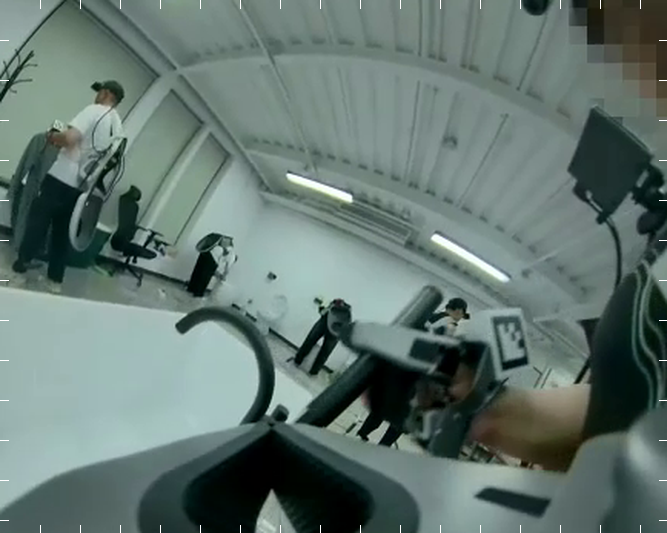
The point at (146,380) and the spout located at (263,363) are eighty-three centimetres apart.
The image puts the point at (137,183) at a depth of two hundred twenty-eight centimetres.
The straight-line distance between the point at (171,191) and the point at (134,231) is eighty centimetres.
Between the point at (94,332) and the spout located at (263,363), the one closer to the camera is the spout located at (263,363).
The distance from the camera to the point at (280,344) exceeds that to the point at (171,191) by eighty-eight centimetres.
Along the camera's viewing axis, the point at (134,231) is two hundred twenty centimetres out.
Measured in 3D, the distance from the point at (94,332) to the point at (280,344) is three hundred twenty-nine centimetres.
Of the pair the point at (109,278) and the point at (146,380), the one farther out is the point at (109,278).
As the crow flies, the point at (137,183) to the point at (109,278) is one hundred thirty-four centimetres.
